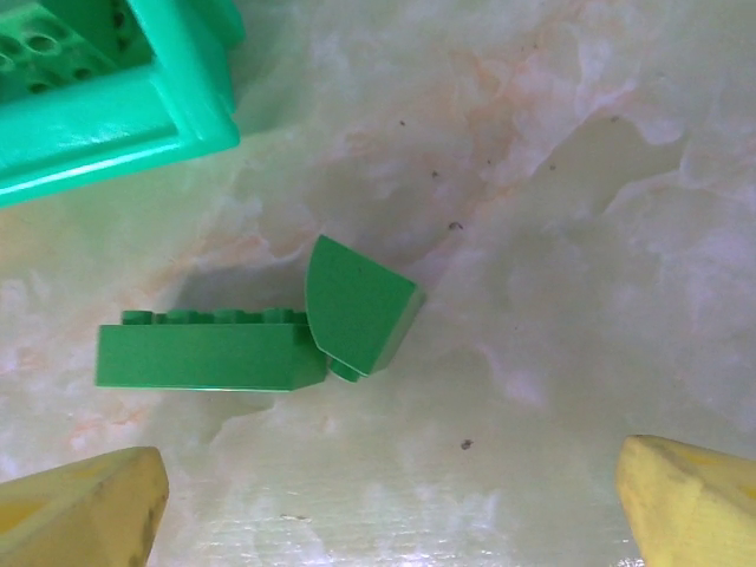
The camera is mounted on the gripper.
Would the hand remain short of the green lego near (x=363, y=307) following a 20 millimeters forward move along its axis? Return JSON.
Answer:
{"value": true}
